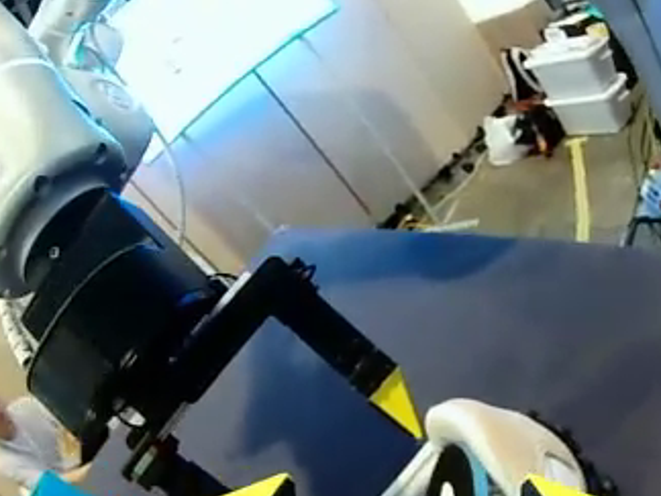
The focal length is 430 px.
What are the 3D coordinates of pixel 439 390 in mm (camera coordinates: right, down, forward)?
(86, 114, 323)

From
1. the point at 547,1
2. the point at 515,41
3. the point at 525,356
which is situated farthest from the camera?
the point at 515,41

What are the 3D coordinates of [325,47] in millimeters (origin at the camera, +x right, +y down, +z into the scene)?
(-66, -1069, 2138)

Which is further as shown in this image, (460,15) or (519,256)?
(460,15)

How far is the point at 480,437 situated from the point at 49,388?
0.146 m

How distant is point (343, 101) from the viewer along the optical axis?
2.234 m

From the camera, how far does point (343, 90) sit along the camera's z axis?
222.5 cm

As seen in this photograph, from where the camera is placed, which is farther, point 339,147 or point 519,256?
point 339,147

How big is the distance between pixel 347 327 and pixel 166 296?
0.092 metres

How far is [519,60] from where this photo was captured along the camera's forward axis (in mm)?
2378

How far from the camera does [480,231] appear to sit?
192.0cm

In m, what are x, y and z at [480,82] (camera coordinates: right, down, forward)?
(0.960, -1.159, 2.669)

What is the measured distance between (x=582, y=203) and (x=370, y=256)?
1399mm

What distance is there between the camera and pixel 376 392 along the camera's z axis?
0.188 meters

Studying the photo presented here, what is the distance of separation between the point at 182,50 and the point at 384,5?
1252 millimetres

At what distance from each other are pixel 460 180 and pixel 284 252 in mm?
1839

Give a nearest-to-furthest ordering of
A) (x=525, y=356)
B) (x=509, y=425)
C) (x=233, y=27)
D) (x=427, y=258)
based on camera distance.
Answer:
(x=509, y=425) → (x=525, y=356) → (x=427, y=258) → (x=233, y=27)

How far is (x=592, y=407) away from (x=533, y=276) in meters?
0.151

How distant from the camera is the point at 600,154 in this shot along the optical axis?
175.5 cm

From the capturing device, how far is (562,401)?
0.239m

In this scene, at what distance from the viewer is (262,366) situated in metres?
0.567

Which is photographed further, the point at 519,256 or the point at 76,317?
the point at 519,256

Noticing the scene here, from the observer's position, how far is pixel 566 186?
174.4 cm
